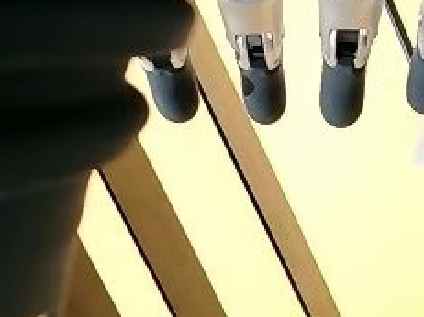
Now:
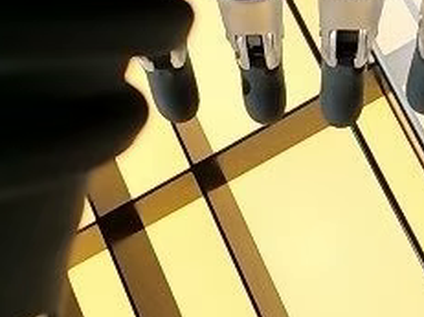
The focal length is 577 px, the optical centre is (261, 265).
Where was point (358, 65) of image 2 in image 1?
on the gripper
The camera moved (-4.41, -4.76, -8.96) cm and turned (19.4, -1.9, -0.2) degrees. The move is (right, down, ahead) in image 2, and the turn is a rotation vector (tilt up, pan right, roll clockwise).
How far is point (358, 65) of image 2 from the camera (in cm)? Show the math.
Match in image 1: it moves with the camera, so can't triangulate
Estimated depth ≈ 16.5 cm
